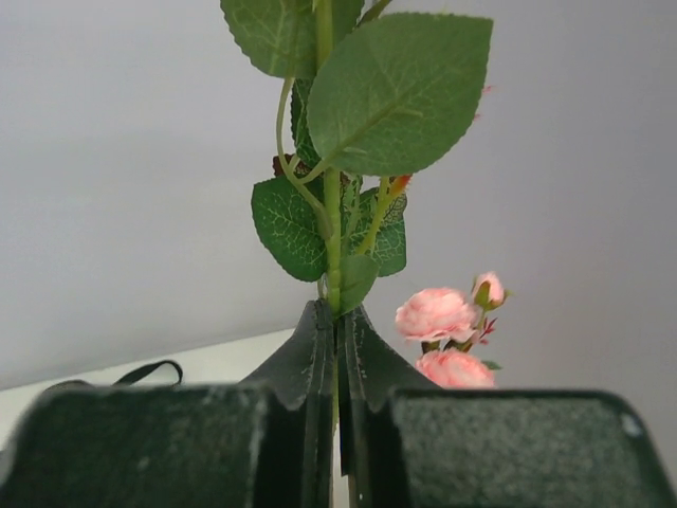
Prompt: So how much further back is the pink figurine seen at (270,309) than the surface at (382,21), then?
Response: No pink figurine in view, so I can't say.

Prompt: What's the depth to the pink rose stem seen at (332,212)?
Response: 11 cm

